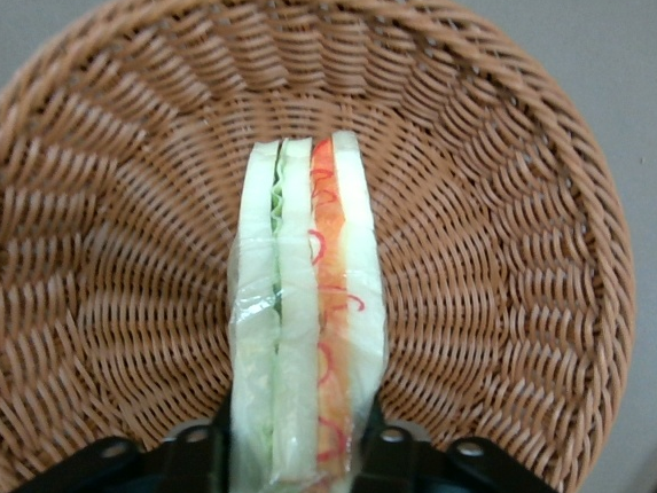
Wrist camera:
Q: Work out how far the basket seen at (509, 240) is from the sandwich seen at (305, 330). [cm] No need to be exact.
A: About 13 cm, straight-line.
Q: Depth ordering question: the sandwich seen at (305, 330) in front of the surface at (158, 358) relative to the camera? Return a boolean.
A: True
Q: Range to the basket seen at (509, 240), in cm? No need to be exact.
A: I'd estimate 22 cm.
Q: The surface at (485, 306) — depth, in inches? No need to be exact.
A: Close to 9 in.
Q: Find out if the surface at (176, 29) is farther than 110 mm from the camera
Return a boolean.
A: True
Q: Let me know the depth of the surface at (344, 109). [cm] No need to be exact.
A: It's roughly 22 cm from the lens.
